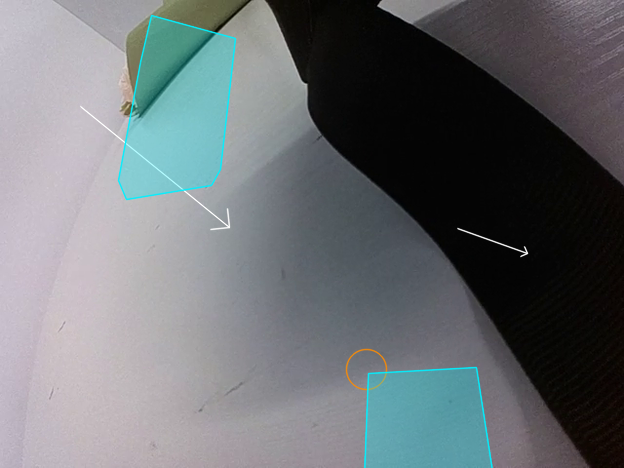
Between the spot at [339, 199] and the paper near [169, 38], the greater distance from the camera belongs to the paper near [169, 38].
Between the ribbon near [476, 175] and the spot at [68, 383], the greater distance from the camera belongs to the spot at [68, 383].
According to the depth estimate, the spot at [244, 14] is 11in from the camera.
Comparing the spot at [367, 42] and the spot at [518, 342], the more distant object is the spot at [367, 42].
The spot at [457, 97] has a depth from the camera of 2in.
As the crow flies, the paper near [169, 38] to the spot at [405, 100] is 16in.
